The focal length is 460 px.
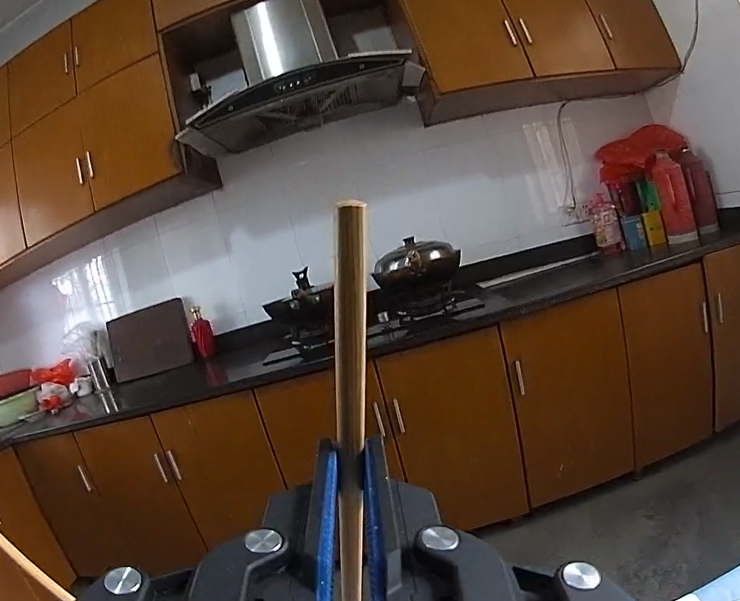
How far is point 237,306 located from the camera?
5.929 ft

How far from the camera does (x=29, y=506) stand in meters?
1.294

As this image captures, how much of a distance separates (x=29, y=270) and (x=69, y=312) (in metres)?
0.307

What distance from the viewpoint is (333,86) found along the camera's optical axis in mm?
1368

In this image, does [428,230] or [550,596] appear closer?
[550,596]

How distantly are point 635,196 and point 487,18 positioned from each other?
0.896 m

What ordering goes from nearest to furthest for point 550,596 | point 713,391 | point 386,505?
1. point 550,596
2. point 386,505
3. point 713,391

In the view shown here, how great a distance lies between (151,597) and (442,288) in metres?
1.472

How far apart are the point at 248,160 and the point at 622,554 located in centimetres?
192.7

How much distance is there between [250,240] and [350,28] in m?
1.007

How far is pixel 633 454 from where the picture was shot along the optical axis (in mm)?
1279

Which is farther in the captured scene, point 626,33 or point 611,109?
point 611,109

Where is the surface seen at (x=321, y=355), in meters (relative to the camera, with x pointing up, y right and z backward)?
(-0.156, -0.137, -1.278)

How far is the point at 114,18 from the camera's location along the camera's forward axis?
1353 millimetres

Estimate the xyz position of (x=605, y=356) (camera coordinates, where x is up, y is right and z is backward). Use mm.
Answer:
(-158, 715, -1244)

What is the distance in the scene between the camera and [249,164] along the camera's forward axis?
176.4 centimetres

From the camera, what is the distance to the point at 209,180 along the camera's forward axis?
1648 millimetres

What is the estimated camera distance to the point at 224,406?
1276 millimetres

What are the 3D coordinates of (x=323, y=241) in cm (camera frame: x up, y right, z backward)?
(23.3, -18.1, -177.9)

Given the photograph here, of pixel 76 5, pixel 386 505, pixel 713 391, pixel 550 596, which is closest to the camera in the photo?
pixel 550 596

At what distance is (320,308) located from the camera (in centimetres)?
142.7

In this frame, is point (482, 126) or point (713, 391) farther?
point (482, 126)

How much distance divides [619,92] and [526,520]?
1.766 m
